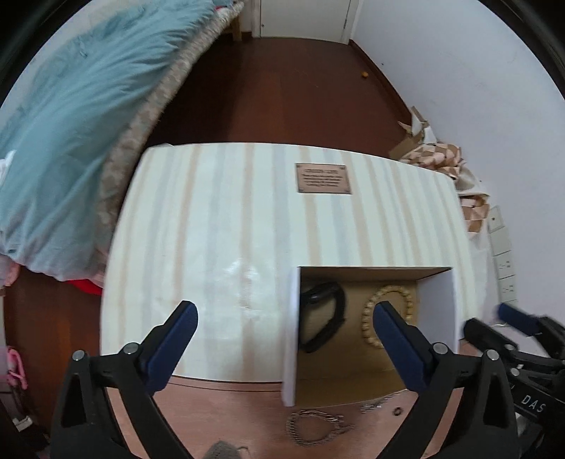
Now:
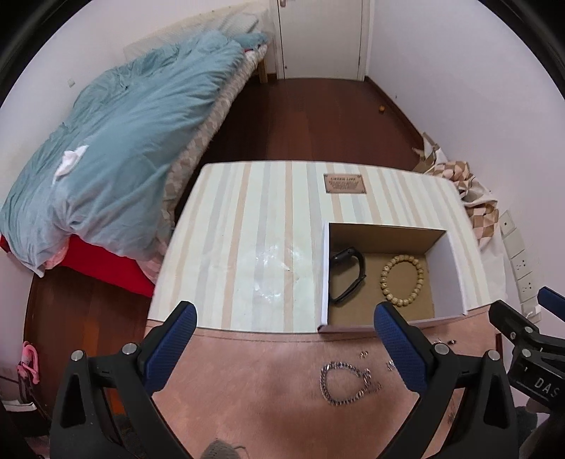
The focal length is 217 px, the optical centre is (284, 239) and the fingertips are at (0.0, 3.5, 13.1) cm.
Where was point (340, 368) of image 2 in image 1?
[308, 416]
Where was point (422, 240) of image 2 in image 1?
[418, 273]
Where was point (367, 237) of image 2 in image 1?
[350, 273]
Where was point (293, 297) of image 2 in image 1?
[253, 341]
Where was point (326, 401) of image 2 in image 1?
[295, 442]
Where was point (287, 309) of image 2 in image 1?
[246, 355]
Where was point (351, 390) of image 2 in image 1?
[322, 433]
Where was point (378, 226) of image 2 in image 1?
[366, 267]
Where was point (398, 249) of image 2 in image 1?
[386, 278]
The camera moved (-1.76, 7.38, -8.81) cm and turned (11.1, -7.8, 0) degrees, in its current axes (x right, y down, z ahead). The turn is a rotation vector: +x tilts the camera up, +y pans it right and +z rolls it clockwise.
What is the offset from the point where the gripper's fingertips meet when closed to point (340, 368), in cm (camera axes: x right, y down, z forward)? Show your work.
Match in image 1: (308, 416)
Lens distortion: too large to triangulate
Depth ≈ 22.8 cm
Right of the camera ≈ 7.0 cm
Down from the camera ≈ 16.0 cm
Offset = (right, down, depth) − fingertips = (7.0, 16.0, 22.8) − (0.0, 3.5, 13.1) = (7.0, 12.5, 9.7) cm
Would the fingertips close on that exact spot? no
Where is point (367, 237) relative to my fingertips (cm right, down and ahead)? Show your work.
Match in image 1: (350, 273)
Lens distortion: small
Without the rotation = (350, 273) rotated by (-11.1, 7.8, 0) degrees = (389, 321)
Parallax in y = 321 − 237 = 84 px
Pixels from centre = 321 − 239 = 82 px
Depth = (focal length × move down − pixels from centre × move ahead) ÷ parallax = (217 × 7.38 − 82 × (-8.81)) ÷ 84 = (1601.46 − (-722.42)) ÷ 84 = 2323.88 ÷ 84 = 27.7 cm
Right of the camera ≈ 11.1 cm
Down from the camera ≈ -0.4 cm
Offset = (right, down, depth) − fingertips = (11.1, -0.4, 27.7) − (0.0, 3.5, 13.1) = (11.1, -3.9, 14.6) cm
Would the fingertips close on that exact spot? no
